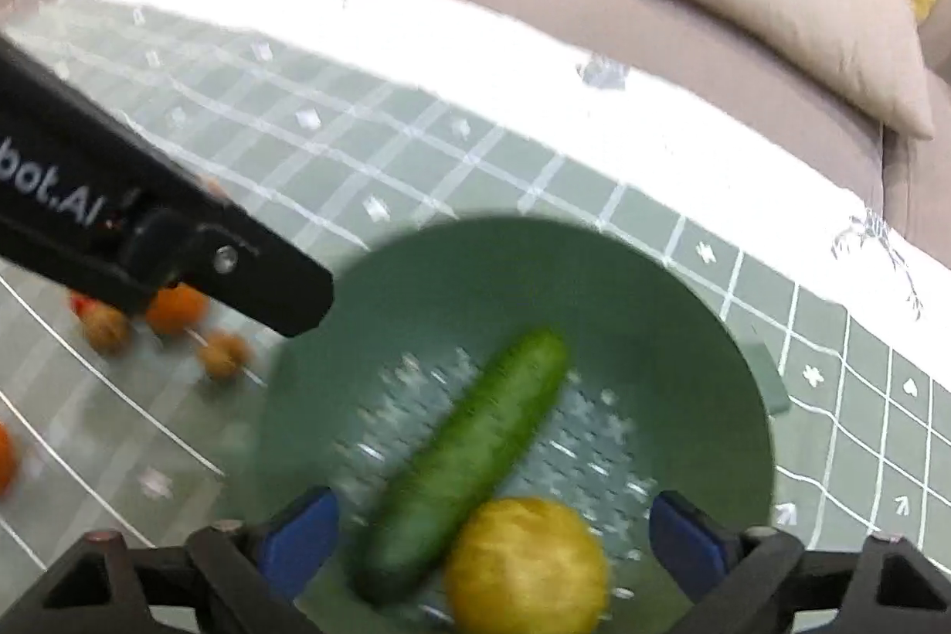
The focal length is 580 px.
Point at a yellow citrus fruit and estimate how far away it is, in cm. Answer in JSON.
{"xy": [524, 570], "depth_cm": 19.8}
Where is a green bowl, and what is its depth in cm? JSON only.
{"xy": [660, 402], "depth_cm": 27.1}
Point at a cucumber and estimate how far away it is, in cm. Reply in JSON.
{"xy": [472, 451], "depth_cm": 24.1}
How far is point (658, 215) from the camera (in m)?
0.38
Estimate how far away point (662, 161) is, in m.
0.41
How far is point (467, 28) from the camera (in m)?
0.46
